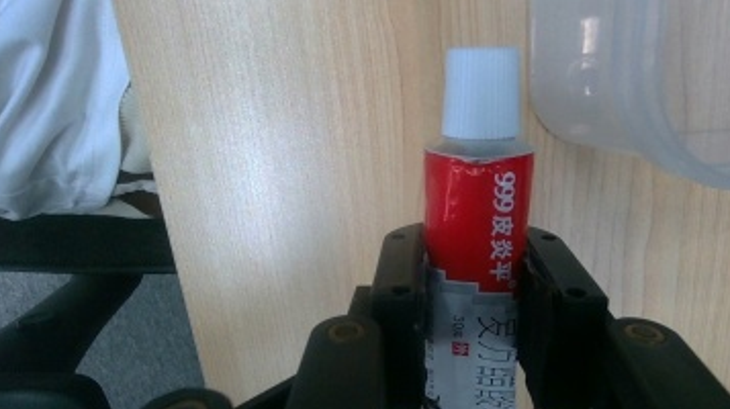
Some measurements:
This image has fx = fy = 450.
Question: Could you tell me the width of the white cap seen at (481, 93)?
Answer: 14 millimeters

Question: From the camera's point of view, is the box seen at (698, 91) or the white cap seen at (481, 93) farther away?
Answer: the box

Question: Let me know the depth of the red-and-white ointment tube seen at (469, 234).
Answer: 86 millimeters

